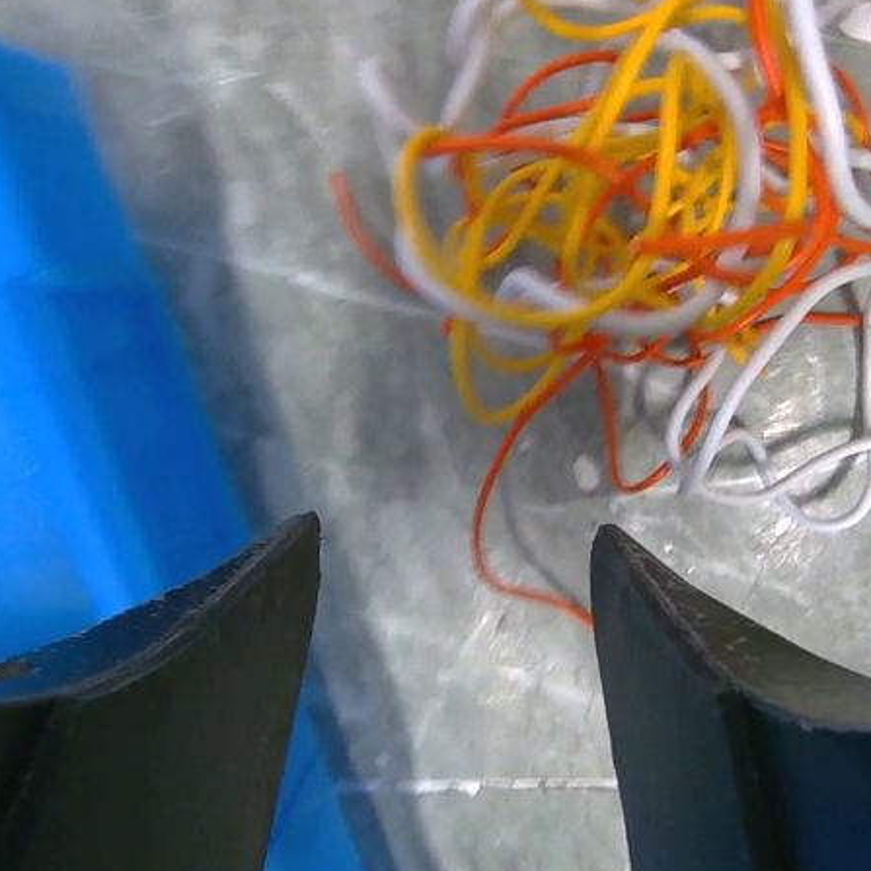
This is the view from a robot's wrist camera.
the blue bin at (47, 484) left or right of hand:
Left
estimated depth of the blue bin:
132 millimetres
